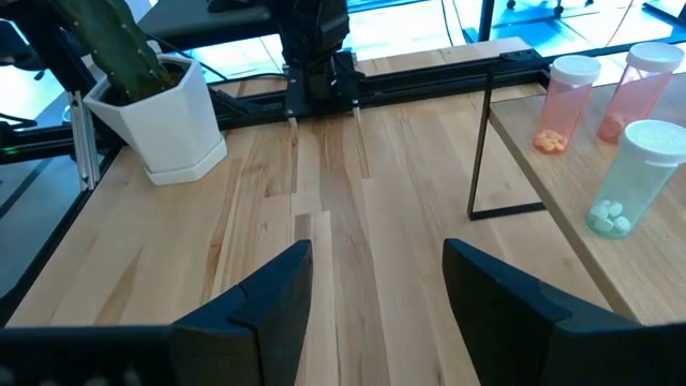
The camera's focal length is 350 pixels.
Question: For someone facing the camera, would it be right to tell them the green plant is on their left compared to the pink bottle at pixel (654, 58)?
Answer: no

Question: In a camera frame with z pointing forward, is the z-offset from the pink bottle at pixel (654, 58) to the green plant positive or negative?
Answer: positive

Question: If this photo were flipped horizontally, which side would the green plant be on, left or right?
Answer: right

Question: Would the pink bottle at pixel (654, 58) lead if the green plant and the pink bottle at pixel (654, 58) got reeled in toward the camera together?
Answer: yes

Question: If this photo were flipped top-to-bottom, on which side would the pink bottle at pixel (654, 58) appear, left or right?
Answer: right

